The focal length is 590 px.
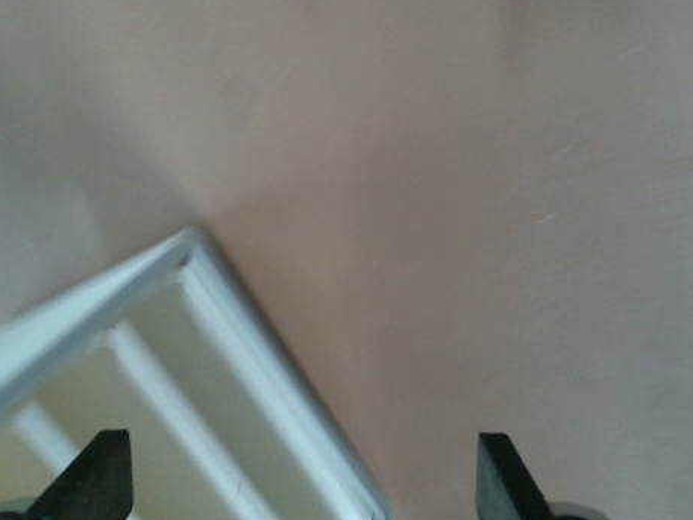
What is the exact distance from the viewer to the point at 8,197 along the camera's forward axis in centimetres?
48.4

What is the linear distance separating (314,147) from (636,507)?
0.29m

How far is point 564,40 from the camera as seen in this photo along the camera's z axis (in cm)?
24.6

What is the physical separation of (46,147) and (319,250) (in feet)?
0.75

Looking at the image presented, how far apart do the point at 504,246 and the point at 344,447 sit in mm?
222

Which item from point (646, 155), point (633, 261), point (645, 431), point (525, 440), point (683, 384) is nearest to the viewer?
point (646, 155)

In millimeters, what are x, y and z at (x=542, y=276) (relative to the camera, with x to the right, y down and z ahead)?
(102, 9, 307)

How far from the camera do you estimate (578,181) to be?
0.27 metres

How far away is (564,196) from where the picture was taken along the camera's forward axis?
280 millimetres

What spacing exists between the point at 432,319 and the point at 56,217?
1.031 feet

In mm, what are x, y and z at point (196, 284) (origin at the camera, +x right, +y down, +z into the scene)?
(-101, 16, 396)

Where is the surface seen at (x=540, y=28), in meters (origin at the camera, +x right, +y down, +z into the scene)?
(0.083, -0.099, 0.248)

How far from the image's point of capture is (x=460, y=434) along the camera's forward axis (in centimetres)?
39.0

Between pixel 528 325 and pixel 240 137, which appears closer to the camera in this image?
pixel 528 325

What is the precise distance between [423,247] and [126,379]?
0.19 metres

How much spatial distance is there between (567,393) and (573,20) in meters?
0.20

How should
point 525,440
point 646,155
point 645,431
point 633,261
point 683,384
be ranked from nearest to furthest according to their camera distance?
1. point 646,155
2. point 633,261
3. point 683,384
4. point 645,431
5. point 525,440

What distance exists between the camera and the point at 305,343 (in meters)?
0.41

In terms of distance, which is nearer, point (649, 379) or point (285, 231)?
point (649, 379)

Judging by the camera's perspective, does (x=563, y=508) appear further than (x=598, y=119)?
Yes

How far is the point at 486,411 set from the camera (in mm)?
370

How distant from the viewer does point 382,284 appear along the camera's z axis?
35.6 centimetres

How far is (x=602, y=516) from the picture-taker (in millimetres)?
372
